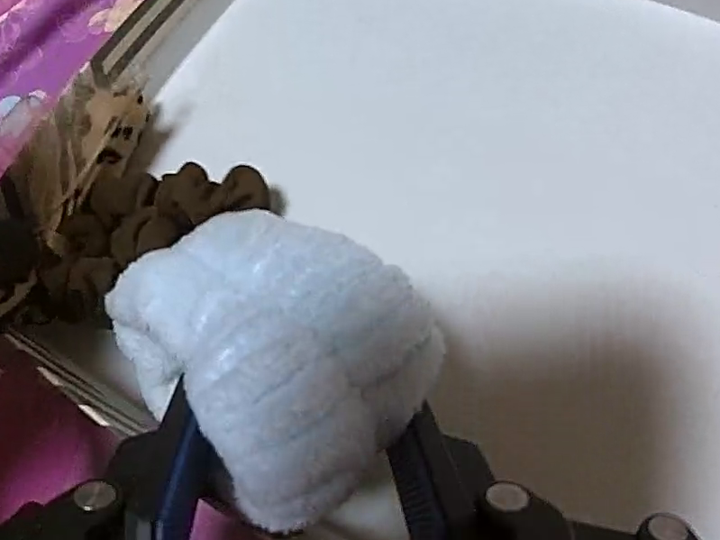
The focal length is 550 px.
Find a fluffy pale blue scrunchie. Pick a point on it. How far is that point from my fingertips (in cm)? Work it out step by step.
Where the fingertips would meet: at (296, 402), depth ≈ 12.9 cm
Fluffy pale blue scrunchie: at (282, 326), depth ≈ 9.9 cm
Forward = object depth - fingertip depth = 9.9 - 12.9 = -3.0 cm
Right of the fingertips ≈ -0.3 cm
Down from the fingertips ≈ -2.3 cm
Distance = sqrt(forward^2 + right^2 + down^2) = sqrt((-3.0)^2 + (-0.3)^2 + (-2.3)^2) = 3.8 cm
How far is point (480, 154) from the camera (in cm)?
16.6
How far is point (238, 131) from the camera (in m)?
0.203
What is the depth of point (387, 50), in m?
0.199
